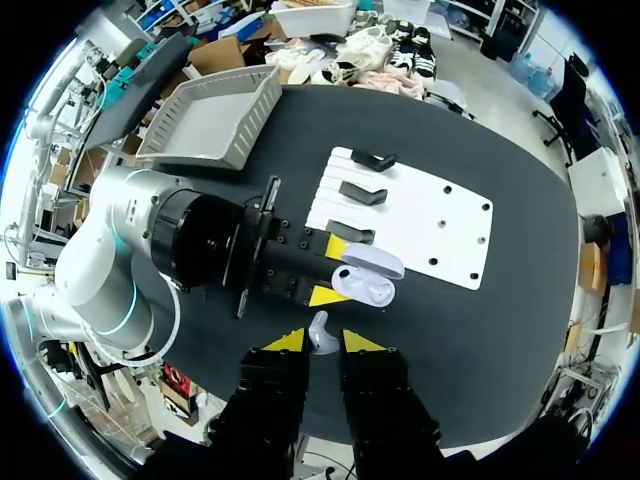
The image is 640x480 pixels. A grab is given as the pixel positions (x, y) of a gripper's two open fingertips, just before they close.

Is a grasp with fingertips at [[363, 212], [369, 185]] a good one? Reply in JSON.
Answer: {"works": true}

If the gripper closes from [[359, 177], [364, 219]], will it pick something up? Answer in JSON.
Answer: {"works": true}

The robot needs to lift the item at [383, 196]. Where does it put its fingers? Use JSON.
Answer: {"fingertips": [[358, 210], [365, 185]]}

